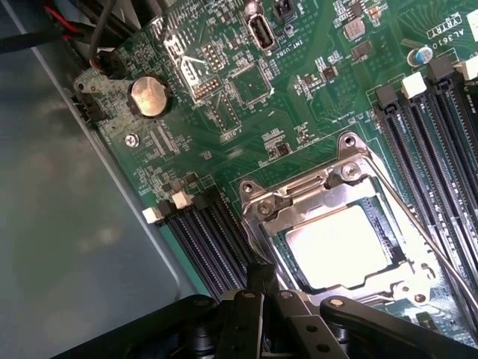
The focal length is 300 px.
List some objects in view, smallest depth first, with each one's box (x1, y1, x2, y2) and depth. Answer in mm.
- black cable: [0, 29, 63, 54]; 119 mm
- black USB port: [248, 14, 275, 51]; 124 mm
- black cable: [89, 0, 117, 69]; 128 mm
- red wire: [43, 5, 80, 33]; 130 mm
- black RAM slot: [403, 98, 478, 292]; 137 mm
- silver screw: [341, 162, 361, 181]; 140 mm
- green motherboard: [75, 0, 478, 346]; 143 mm
- silver screw: [258, 201, 273, 215]; 156 mm
- silver screw: [125, 133, 140, 148]; 165 mm
- black RAM slot: [167, 219, 226, 300]; 177 mm

